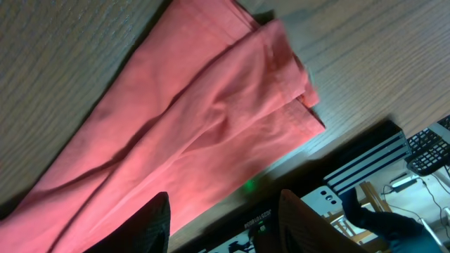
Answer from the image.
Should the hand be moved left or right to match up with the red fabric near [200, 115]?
left

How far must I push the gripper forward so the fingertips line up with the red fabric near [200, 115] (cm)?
9.6 centimetres

